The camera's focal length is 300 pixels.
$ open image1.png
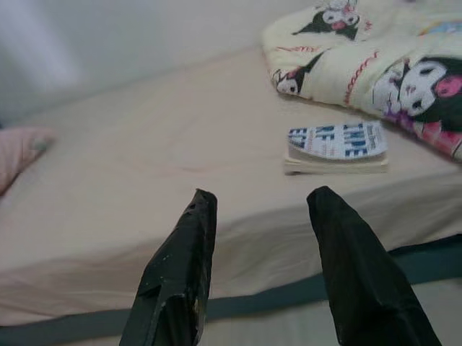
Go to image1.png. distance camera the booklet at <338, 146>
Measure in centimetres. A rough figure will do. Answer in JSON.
{"answer_cm": 62}
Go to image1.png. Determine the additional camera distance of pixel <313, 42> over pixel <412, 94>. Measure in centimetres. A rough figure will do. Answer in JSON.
{"answer_cm": 38}
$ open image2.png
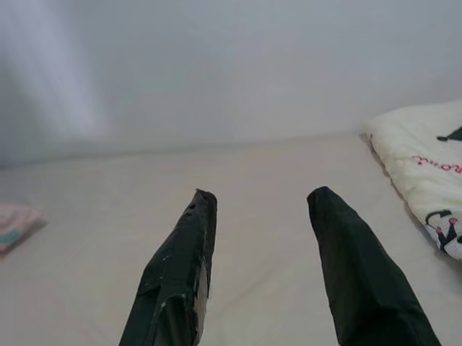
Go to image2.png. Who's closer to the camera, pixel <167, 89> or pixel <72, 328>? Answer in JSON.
{"answer": "pixel <72, 328>"}
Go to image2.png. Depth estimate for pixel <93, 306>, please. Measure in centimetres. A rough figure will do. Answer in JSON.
{"answer_cm": 49}
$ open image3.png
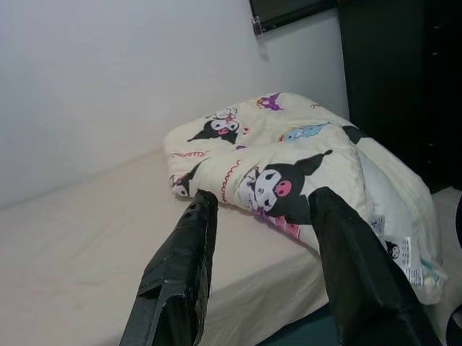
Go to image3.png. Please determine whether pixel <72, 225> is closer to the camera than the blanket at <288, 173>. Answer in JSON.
{"answer": false}
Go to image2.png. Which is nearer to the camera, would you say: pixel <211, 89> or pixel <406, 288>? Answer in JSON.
{"answer": "pixel <406, 288>"}
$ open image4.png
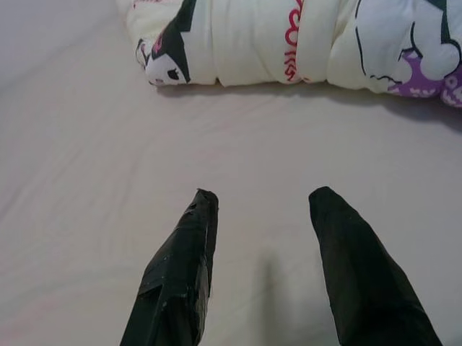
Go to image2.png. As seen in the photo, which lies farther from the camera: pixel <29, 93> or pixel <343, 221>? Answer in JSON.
{"answer": "pixel <29, 93>"}
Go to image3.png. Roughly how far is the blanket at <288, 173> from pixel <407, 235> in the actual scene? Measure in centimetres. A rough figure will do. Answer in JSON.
{"answer_cm": 27}
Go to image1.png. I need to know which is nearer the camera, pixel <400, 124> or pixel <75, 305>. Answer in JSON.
{"answer": "pixel <400, 124>"}
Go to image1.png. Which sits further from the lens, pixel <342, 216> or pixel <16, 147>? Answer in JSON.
{"answer": "pixel <16, 147>"}
